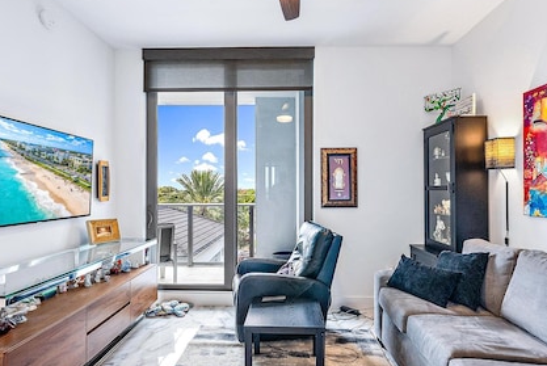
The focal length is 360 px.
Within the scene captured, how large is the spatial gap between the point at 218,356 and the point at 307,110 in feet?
8.68

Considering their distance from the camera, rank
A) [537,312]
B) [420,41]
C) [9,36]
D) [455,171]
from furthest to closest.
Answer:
[420,41]
[455,171]
[9,36]
[537,312]

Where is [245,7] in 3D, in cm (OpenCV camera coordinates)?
(-23, -147, 311)

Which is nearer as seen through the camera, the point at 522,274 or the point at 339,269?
the point at 522,274

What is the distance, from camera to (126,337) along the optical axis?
10.0 ft

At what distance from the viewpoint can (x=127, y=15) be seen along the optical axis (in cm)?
325

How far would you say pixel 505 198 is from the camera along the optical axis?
3003 mm

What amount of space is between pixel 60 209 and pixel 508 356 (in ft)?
10.2

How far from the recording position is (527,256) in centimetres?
223

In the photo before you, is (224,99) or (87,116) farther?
(224,99)

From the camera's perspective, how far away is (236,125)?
413 cm

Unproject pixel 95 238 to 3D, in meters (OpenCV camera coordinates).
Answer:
(-1.64, 0.51, 3.32)

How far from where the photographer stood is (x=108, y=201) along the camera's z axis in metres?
3.82

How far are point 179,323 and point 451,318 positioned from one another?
2368 millimetres

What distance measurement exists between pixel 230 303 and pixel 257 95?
241 centimetres

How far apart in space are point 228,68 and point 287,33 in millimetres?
763

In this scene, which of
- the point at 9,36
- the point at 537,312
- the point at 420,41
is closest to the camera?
the point at 537,312

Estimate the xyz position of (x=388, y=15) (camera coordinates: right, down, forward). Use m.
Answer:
(1.02, -1.48, 3.28)

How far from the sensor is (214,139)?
420cm

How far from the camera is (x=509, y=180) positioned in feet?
9.80

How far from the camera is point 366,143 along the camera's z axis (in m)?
3.96

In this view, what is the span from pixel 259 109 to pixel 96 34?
185cm

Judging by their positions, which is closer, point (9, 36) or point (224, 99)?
point (9, 36)
